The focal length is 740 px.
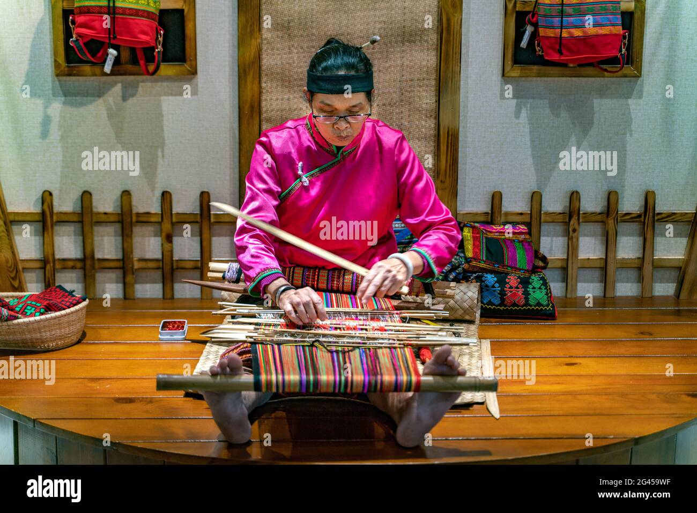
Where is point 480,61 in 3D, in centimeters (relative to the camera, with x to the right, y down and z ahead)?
(82, -121, 456)

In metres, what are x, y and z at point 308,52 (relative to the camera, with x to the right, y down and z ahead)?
(-0.24, -1.25, 4.51)

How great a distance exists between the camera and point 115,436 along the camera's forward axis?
268 cm

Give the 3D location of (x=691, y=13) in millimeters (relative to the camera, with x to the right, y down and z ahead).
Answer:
(2127, -1504, 4555)

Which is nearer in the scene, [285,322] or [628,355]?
[285,322]

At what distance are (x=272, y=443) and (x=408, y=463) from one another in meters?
0.50

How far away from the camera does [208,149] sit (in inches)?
181

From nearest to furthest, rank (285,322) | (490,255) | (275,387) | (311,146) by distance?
(275,387) → (285,322) → (311,146) → (490,255)

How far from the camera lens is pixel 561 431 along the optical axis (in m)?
2.76

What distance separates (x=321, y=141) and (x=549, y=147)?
78.5 inches

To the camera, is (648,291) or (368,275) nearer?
(368,275)

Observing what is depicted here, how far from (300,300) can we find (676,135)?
10.4ft

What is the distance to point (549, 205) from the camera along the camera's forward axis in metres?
4.74

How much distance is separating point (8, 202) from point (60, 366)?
65.1 inches

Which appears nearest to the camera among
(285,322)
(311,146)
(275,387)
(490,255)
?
(275,387)

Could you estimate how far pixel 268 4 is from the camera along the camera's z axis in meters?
4.45

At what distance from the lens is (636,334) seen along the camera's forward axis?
4035mm

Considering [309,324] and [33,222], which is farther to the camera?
[33,222]

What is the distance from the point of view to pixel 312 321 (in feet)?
8.86

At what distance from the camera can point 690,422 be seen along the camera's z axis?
2.87 m

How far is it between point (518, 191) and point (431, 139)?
0.66 meters

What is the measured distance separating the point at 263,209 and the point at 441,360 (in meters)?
1.15

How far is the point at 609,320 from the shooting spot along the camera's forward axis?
4.31 metres
